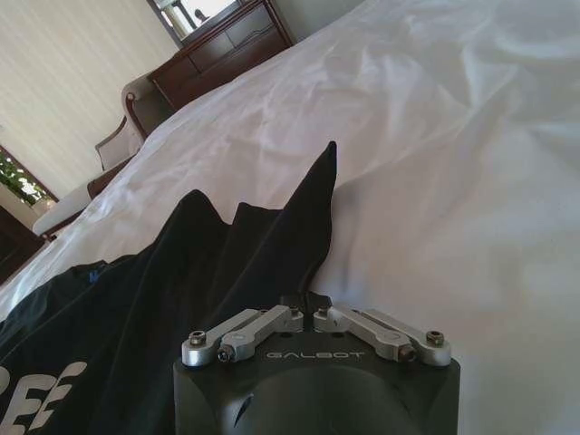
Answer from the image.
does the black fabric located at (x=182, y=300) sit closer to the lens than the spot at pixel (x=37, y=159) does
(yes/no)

yes

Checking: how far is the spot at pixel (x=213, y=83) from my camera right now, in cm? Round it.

290 cm

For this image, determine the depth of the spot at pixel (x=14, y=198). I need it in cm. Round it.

458 cm

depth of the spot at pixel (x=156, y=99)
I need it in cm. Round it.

312 cm

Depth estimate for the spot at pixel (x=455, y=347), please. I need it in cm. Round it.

16 cm

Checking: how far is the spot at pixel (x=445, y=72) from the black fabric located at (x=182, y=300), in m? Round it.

0.37 m

